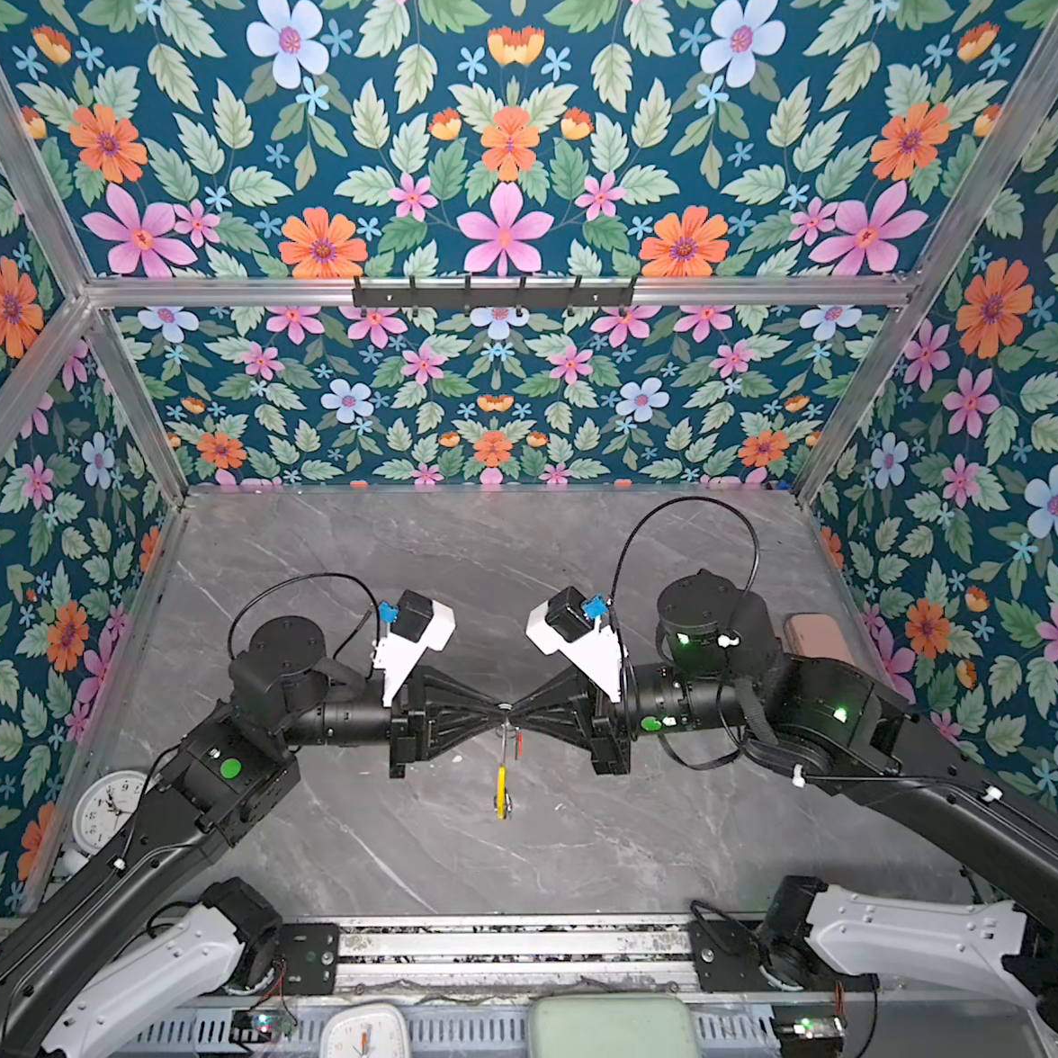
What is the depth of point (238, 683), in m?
0.496
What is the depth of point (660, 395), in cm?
111.5
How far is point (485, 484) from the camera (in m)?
1.269
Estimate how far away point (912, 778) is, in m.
0.428
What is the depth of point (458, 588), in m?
1.095
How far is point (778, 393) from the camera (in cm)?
111.6
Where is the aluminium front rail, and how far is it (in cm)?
(656, 936), 77.2 cm
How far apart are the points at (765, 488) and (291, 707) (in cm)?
106.0
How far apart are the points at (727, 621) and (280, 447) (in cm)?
93.4
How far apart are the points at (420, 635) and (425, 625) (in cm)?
1.0
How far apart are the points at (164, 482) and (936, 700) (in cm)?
131.4
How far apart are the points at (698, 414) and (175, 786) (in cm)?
99.6
